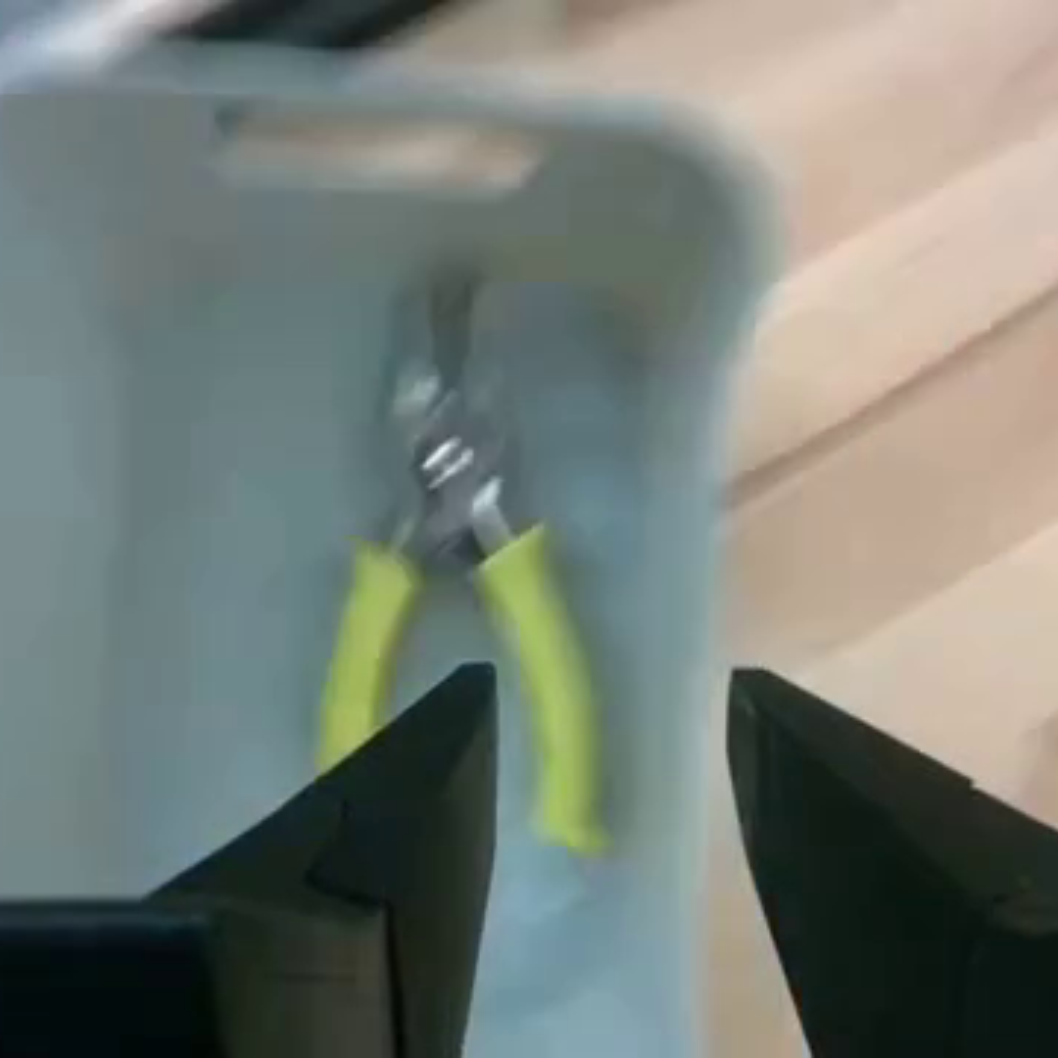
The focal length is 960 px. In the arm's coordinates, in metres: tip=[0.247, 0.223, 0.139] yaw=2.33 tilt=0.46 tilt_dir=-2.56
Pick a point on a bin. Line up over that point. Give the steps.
Bin: at (24, 592)
Where the gripper would land: (532, 672)
Error right in the picture ~ -0.099 m
Error up in the picture ~ 0.017 m
Picture right, in the arm's axes = (cos(yaw), sin(yaw)) = (cos(2.33), sin(2.33)) = (-0.688, 0.725)
Picture up, in the arm's axes = (-sin(yaw), cos(yaw)) = (-0.725, -0.688)
Move = error right * picture right + error up * picture up = -0.099 * (-0.688, 0.725) + 0.017 * (-0.725, -0.688) = (0.056, -0.083) m
Target = tip + move = (0.247, 0.223) + (0.056, -0.083) = (0.303, 0.140) m
Length of the move = sqrt(0.056**2 + (-0.083)**2) = 0.100 m
Lined up already (within 0.02 m)? 0.100 >= 0.02, so no
